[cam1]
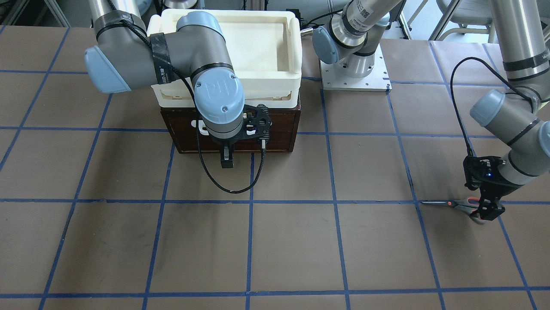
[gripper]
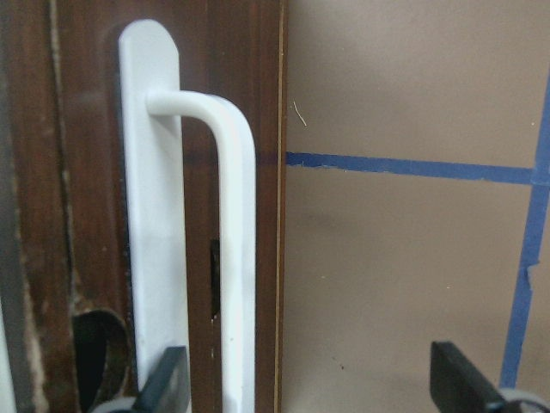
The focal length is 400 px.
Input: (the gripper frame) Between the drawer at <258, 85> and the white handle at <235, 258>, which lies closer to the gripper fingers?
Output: Out of the drawer at <258, 85> and the white handle at <235, 258>, the TCP is closer to the white handle.
